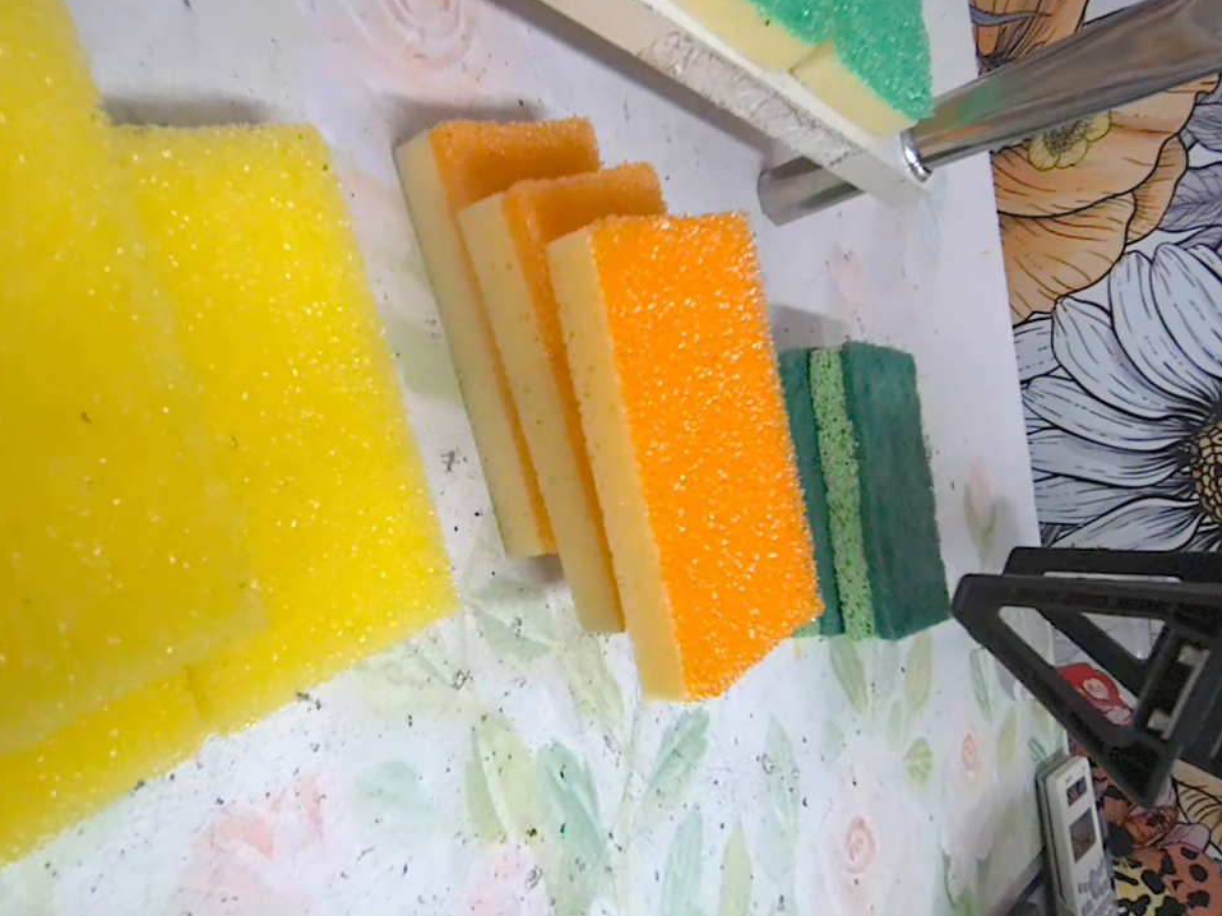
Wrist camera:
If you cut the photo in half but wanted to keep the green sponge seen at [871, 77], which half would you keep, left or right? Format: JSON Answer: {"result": "right"}
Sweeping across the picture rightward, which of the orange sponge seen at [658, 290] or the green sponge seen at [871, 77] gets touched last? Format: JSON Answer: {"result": "the green sponge"}
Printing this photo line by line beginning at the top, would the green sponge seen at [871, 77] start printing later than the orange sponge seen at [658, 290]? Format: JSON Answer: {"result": "no"}
